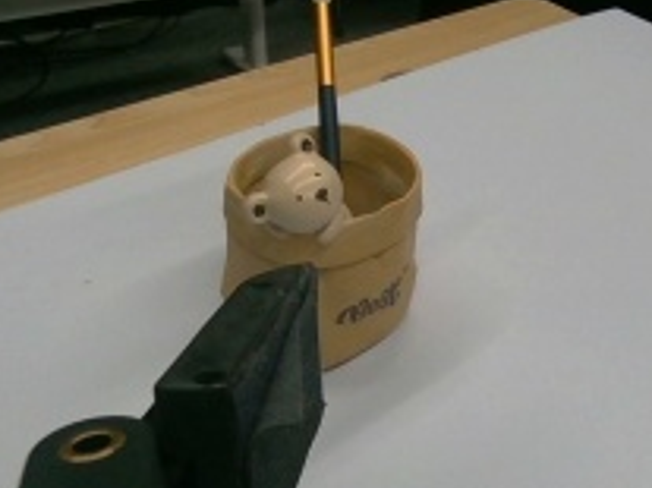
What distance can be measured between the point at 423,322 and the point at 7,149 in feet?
0.974

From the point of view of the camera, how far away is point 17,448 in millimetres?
269

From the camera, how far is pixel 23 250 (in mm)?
360

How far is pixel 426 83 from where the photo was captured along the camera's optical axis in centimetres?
50.7

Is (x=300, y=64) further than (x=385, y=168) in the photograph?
Yes

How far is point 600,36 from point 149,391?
0.497 meters

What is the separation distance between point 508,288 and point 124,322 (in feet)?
0.599

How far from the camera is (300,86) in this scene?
539mm

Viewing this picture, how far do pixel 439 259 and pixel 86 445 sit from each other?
0.294 m

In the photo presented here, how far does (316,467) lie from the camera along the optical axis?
0.852ft

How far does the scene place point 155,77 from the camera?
6.546 ft

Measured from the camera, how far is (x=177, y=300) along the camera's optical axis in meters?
0.332

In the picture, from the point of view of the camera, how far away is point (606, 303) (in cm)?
32.9

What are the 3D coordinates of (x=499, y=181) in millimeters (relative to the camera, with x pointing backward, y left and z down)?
(-413, -107, -39)

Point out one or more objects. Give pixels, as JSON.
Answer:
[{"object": "brush", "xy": [326, 39]}]

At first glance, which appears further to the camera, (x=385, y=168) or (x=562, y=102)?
(x=562, y=102)

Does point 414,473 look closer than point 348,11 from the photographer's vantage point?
Yes

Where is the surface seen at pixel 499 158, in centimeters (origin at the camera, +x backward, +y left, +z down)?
(-43.2, -11.2, -5.5)
